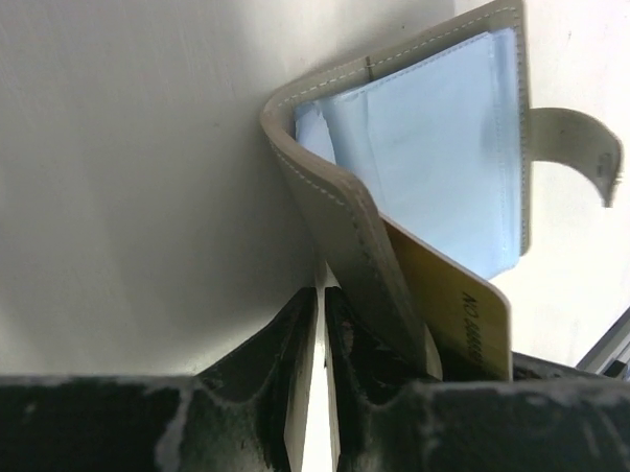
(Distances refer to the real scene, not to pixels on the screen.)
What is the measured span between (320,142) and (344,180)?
0.119 ft

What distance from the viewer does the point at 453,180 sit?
0.144 m

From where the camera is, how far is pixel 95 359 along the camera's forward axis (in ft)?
0.361

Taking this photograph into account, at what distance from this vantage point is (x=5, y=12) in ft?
0.268

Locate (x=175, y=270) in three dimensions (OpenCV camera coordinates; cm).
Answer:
(-3.6, 0.9, 11.6)

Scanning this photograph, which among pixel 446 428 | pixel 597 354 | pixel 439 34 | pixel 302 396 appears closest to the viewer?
pixel 446 428

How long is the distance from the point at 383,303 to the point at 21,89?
0.277ft

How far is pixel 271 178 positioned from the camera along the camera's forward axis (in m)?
0.127

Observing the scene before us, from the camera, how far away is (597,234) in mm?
296

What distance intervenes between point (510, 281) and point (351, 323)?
0.521 feet

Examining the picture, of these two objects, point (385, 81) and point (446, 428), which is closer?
point (446, 428)

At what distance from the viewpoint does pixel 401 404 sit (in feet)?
0.111

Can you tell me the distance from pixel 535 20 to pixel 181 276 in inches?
6.75

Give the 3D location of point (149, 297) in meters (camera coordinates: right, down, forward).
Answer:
(-0.042, 0.015, 0.114)

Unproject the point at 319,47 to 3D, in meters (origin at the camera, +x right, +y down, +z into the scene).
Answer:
(0.001, -0.052, 0.124)

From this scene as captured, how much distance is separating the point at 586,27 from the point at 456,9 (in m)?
0.101

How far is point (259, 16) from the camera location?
111 mm

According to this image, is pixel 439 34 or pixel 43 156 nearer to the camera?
pixel 43 156

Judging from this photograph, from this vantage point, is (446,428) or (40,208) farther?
(40,208)

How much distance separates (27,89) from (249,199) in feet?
0.183

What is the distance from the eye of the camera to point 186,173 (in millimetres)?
111

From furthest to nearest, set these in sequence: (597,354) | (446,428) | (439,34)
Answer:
(597,354), (439,34), (446,428)

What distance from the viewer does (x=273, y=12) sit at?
113 millimetres
